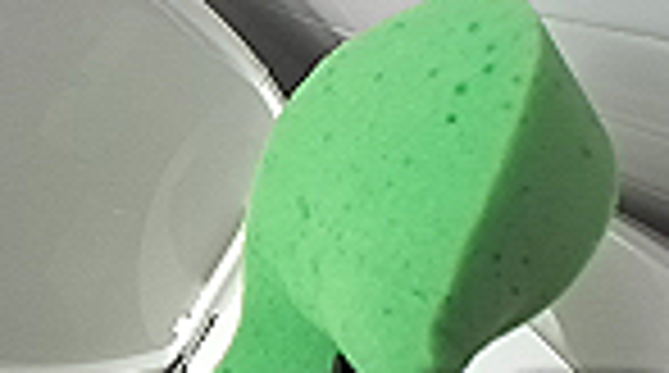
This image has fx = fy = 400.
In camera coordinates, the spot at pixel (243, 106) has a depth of 0.369 m.
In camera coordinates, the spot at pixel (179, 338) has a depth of 0.406 m.
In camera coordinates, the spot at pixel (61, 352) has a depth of 0.338 m.
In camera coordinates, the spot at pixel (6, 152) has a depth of 0.281 m.
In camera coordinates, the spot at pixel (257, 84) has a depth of 0.362 m.
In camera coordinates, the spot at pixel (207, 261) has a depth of 0.417 m.
